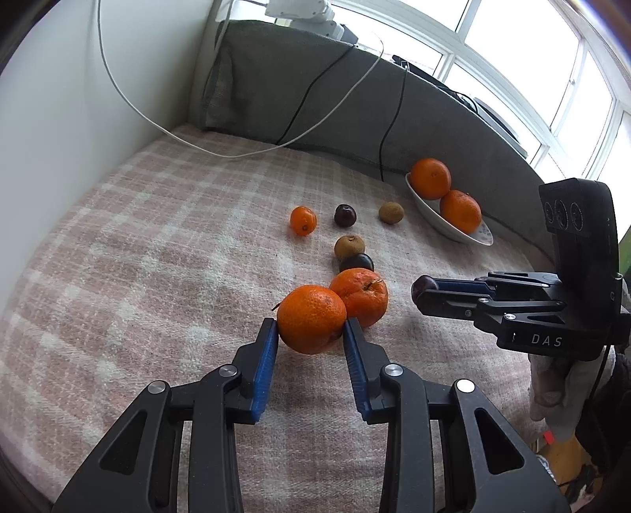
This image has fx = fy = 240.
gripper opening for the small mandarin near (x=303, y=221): 2.4 centimeters.
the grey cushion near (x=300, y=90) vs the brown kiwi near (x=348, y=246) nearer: The brown kiwi.
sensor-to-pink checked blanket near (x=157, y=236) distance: 15.6 centimeters.
